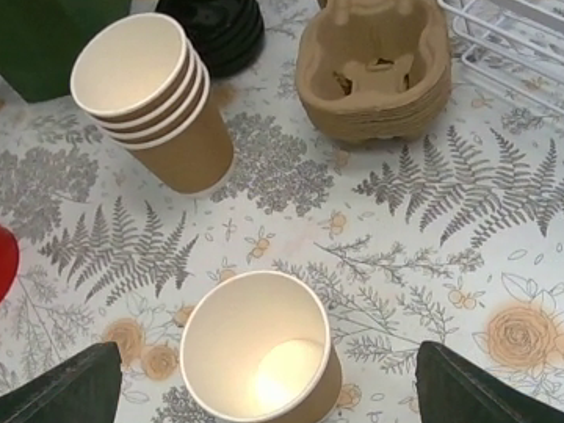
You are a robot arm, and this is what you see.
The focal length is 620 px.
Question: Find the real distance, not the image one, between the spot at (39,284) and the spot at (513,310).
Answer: 38.4 centimetres

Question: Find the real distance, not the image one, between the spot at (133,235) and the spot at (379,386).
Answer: 24.7 centimetres

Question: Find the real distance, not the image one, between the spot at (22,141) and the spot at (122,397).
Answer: 31.5 centimetres

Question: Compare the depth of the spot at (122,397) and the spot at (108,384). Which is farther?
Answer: the spot at (122,397)

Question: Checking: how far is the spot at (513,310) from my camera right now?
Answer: 39.1 centimetres

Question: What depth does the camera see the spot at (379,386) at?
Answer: 39.2 centimetres

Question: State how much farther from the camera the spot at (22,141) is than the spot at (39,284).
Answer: 10.4 centimetres

